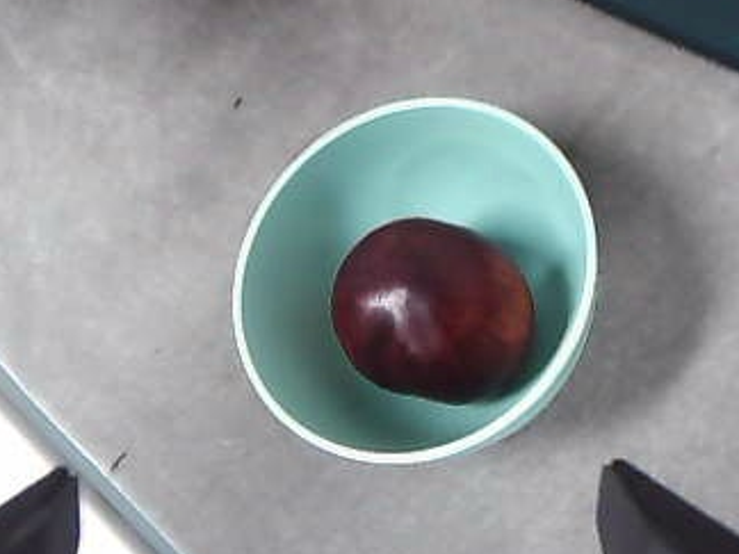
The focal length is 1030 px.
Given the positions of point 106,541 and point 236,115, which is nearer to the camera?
point 106,541

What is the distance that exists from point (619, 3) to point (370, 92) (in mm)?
101

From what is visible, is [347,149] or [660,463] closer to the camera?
[660,463]

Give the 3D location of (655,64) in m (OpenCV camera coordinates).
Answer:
(0.102, -0.076, 0.369)

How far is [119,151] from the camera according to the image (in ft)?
1.50

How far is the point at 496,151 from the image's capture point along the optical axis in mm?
341

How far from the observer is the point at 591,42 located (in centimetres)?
38.2

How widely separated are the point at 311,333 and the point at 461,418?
0.06 meters

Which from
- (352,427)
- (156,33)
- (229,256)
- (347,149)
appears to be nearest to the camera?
(352,427)

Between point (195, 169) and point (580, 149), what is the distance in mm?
164

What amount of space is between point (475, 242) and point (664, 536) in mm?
225

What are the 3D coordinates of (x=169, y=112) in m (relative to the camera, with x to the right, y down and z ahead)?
(-0.089, -0.073, 0.453)

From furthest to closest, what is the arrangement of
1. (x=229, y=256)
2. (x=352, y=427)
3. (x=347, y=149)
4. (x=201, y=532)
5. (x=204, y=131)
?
(x=204, y=131) → (x=229, y=256) → (x=201, y=532) → (x=347, y=149) → (x=352, y=427)

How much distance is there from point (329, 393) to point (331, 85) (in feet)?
0.48

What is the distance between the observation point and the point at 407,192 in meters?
0.36

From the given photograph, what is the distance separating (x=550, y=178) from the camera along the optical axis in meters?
0.33

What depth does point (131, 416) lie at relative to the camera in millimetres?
406

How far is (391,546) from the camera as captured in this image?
348 millimetres

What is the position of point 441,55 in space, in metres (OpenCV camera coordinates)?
(0.028, -0.088, 0.407)

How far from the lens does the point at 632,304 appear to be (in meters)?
0.34

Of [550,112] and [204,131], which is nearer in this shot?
[550,112]

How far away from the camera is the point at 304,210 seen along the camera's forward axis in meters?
0.35

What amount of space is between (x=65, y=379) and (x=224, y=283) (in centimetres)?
8.1
